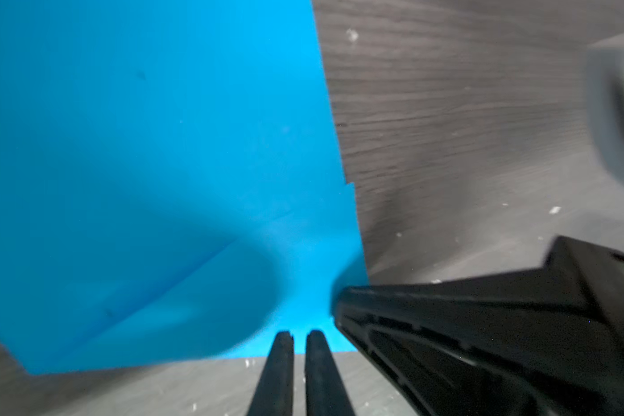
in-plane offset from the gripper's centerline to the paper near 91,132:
left: 4.8 cm and up: 6.6 cm
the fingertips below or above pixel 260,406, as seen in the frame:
above
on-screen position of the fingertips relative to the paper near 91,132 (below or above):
below
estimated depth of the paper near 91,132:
7.0 cm
